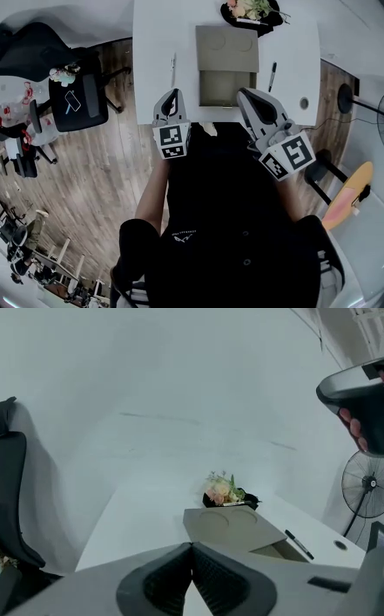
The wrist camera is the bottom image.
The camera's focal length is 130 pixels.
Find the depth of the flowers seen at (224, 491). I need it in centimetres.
47.8 centimetres
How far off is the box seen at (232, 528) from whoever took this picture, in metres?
0.308 metres
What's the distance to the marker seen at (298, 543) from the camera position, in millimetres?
306 millimetres
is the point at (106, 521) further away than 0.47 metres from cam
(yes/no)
no
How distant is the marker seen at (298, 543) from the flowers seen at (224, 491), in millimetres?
316 millimetres
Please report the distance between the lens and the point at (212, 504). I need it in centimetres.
48.8 centimetres
